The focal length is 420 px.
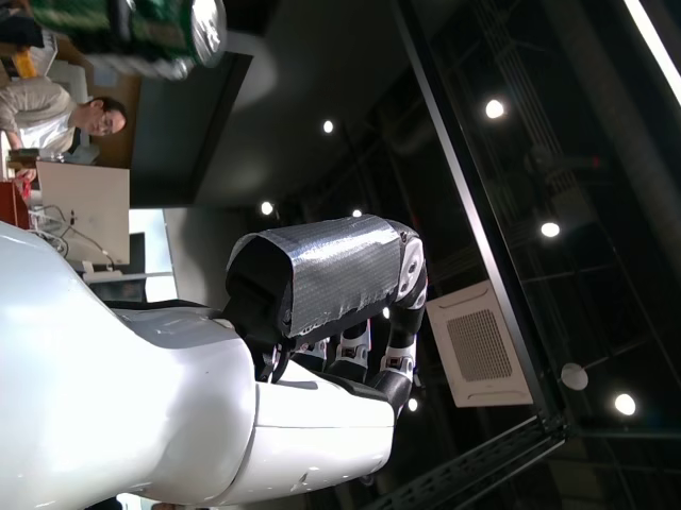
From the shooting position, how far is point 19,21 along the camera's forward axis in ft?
9.062

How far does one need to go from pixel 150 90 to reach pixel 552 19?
327.8 centimetres

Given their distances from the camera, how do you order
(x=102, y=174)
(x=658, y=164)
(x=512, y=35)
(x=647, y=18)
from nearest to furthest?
(x=647, y=18), (x=102, y=174), (x=658, y=164), (x=512, y=35)

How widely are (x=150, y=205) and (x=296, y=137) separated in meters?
2.194

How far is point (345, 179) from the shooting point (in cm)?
481.5

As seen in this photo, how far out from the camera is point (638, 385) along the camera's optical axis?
269.7 centimetres

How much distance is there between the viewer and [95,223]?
1718mm

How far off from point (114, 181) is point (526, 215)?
2743mm

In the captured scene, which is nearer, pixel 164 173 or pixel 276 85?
pixel 276 85

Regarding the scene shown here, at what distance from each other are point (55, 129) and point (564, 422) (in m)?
2.437

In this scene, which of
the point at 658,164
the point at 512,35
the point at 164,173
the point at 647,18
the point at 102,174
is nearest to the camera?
the point at 647,18

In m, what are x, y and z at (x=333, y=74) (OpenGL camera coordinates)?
(-0.095, 1.633, -3.729)

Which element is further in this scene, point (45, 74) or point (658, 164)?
point (45, 74)

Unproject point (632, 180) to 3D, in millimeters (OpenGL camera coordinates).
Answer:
(1801, 483, -2591)

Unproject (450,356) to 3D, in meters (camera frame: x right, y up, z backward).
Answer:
(0.825, -0.771, -3.247)

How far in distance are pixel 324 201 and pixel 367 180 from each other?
0.857 meters

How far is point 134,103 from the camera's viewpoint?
3786mm

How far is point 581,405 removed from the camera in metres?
2.988

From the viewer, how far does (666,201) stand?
246.2 cm

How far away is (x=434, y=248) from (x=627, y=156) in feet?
5.373

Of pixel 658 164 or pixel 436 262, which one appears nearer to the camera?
pixel 658 164

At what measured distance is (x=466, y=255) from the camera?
11.576 feet

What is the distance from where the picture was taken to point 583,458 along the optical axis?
9.508 ft
